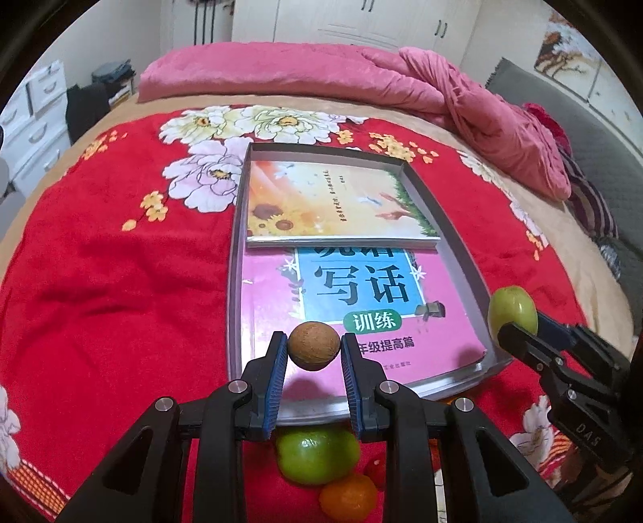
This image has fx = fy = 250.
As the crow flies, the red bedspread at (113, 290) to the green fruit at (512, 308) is 31.1cm.
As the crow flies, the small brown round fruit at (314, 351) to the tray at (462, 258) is 20.5cm.
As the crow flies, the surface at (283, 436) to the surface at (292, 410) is 2.1cm.
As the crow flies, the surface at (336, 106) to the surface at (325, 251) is 48.3cm.
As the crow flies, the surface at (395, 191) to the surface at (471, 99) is 48.1cm.
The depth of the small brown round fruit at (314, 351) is 11.1cm.
